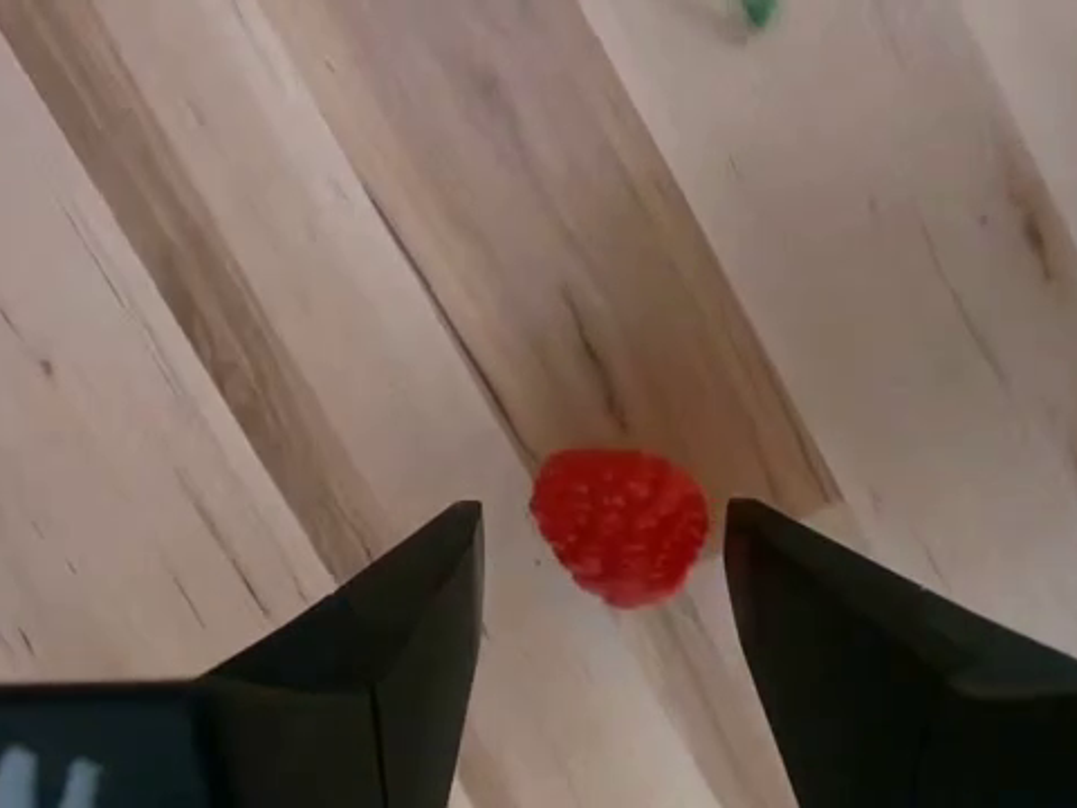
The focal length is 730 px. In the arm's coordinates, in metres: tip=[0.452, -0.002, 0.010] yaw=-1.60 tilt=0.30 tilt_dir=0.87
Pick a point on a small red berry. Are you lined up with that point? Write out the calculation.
Small red berry: pixel (624, 524)
Where the gripper would land: (617, 528)
Error right in the image ~ 0.002 m
Error up in the image ~ 0.002 m
Image right, in the arm's axes = (cos(yaw), sin(yaw)) = (cos(-1.60), sin(-1.60)) = (-0.029, -1.000)
Image up, in the arm's axes = (-sin(yaw), cos(yaw)) = (1.000, -0.029)
Move = error right * image right + error up * image up = 0.002 * (-0.029, -1.000) + 0.002 * (1.000, -0.029) = (0.002, -0.002) m
New position = tip + move = (0.452, -0.002) + (0.002, -0.002) = (0.454, -0.004) m
Length of the move = sqrt(0.002**2 + (-0.002)**2) = 0.003 m
Lined up (within 0.02 m)? 0.003 < 0.02, so yes
